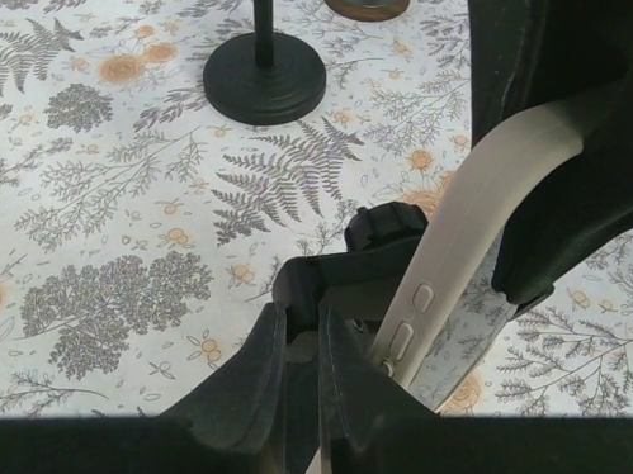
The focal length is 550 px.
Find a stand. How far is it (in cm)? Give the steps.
Pixel: (265, 72)
Edge pixels: (235, 37), (325, 80)
Size in pixels = √((325 − 235)² + (80 − 37)²) = 100 px
Real size ≈ 9.5 cm
Depth = focal length × real size ÷ size in pixels = 550 × 9.5 ÷ 100 = 52.2 cm
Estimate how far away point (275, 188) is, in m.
0.441
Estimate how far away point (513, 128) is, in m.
0.090
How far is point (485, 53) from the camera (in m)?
0.097
